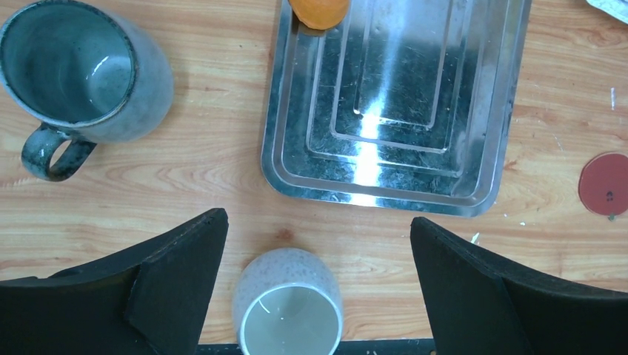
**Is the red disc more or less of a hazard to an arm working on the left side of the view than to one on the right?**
Less.

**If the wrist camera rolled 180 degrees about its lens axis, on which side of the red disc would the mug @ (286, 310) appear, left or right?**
Right.

